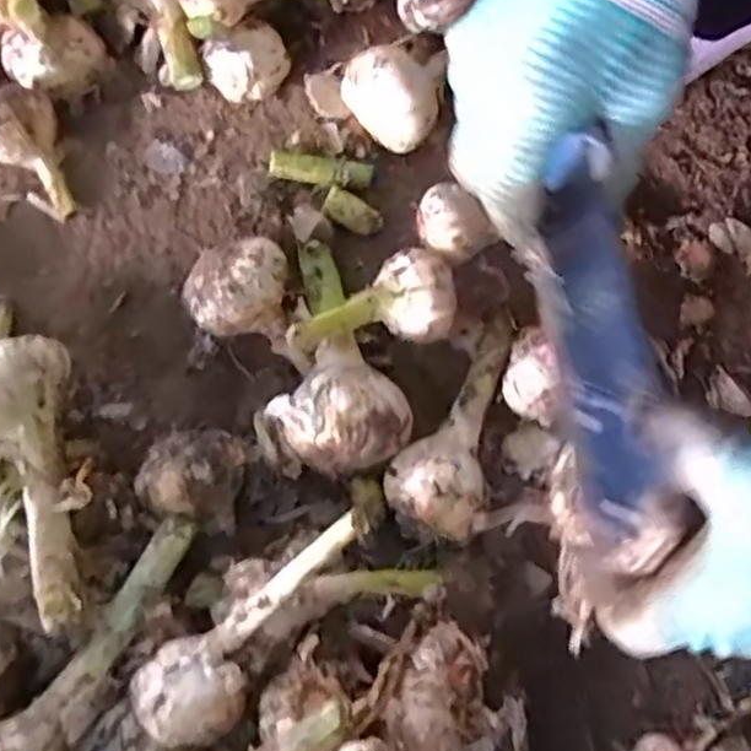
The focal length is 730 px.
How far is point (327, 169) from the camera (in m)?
0.42
